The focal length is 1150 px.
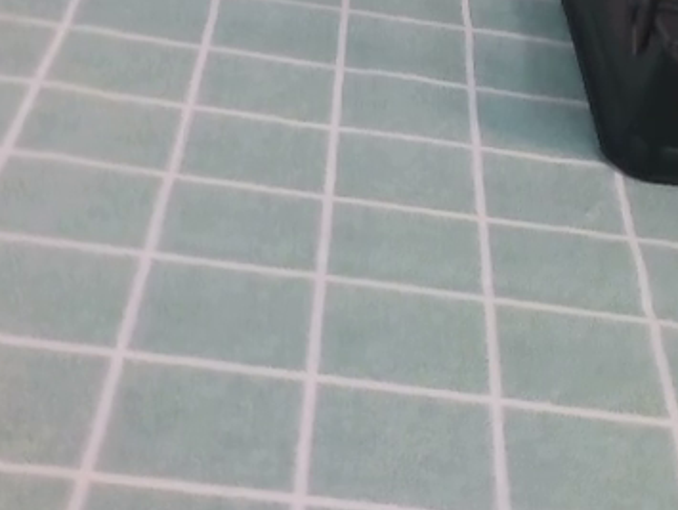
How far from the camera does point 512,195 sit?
0.386 m

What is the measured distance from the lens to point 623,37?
41.4 cm

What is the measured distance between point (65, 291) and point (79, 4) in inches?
6.44

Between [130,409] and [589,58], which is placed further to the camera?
[589,58]

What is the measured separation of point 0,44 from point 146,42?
5.0 cm

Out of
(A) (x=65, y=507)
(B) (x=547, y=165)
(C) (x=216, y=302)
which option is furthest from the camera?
(B) (x=547, y=165)

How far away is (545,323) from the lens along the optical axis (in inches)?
13.24

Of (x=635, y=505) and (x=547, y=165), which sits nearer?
(x=635, y=505)

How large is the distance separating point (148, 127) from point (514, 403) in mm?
161

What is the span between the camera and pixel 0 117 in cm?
38.6

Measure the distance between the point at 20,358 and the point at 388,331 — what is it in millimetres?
99

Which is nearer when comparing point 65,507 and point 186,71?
point 65,507

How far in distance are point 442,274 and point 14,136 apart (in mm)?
145

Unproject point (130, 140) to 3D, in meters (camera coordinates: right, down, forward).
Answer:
(-0.068, -0.037, 0.385)

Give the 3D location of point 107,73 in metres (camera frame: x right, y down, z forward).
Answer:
(-0.081, -0.063, 0.414)

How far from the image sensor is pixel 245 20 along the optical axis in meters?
0.457

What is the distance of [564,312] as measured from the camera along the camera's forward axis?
13.43 inches

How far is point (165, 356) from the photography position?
310 mm

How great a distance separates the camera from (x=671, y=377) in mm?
323

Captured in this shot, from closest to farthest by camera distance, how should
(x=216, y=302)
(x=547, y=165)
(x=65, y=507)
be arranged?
(x=65, y=507) → (x=216, y=302) → (x=547, y=165)

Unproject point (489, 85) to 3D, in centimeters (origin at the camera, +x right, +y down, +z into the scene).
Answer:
(5.7, -6.4, 44.1)

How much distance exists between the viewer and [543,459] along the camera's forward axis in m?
0.294

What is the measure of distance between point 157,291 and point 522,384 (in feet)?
0.347
